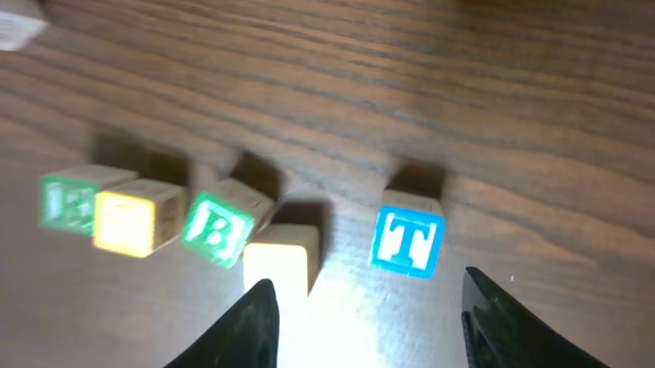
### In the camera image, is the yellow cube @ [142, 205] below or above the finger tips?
Above.

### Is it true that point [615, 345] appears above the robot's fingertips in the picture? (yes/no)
No.

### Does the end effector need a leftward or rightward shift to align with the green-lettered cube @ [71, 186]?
Left.

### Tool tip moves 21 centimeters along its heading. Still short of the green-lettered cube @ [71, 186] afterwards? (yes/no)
No.

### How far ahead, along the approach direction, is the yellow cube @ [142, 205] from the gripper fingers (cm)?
8.2 centimeters.

